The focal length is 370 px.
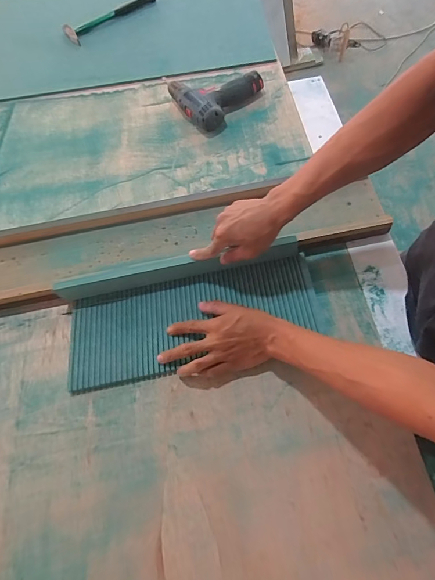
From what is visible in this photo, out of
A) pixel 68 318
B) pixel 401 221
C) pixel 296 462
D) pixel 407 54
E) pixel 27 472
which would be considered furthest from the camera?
pixel 407 54

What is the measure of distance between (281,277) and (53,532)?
0.46 m

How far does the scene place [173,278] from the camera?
2.114 feet

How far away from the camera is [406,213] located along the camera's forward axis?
149.2cm

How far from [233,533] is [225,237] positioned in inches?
15.05

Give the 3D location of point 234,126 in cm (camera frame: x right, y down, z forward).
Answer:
(3.9, -36.6, 76.8)

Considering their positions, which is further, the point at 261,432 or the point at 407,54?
the point at 407,54

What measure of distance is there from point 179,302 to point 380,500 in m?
0.39

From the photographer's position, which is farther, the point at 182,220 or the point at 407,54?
the point at 407,54

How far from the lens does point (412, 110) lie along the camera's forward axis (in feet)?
1.19

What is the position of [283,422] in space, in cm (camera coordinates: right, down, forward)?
(9.8, 18.3, 54.8)

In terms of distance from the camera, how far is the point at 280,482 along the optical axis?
1.722ft

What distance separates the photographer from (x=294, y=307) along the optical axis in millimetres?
593

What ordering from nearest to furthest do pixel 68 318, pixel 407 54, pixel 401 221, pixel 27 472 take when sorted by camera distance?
pixel 27 472 < pixel 68 318 < pixel 401 221 < pixel 407 54

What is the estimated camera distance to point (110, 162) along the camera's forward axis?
781 mm

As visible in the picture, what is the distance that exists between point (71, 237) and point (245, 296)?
346mm

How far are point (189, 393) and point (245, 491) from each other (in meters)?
0.15

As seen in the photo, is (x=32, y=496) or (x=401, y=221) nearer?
(x=32, y=496)

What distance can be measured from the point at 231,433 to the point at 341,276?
29.9cm

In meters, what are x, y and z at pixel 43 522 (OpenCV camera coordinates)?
(-0.219, 0.294, 0.559)

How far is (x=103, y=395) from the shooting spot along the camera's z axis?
0.60 metres

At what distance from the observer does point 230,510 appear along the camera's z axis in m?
0.53

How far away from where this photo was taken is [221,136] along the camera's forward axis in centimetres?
76.3
